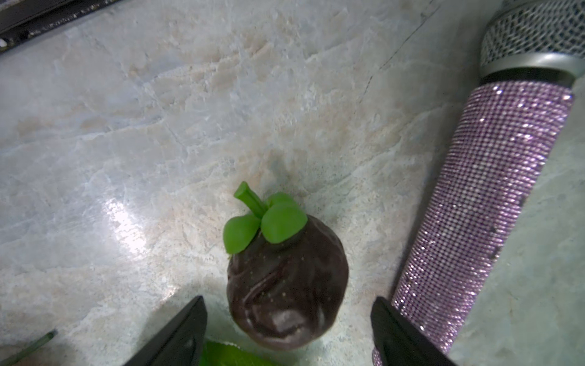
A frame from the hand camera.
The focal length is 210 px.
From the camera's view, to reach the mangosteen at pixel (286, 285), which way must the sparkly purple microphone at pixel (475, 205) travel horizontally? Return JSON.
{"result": "left"}

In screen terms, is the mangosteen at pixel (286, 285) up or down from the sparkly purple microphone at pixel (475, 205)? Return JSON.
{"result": "down"}

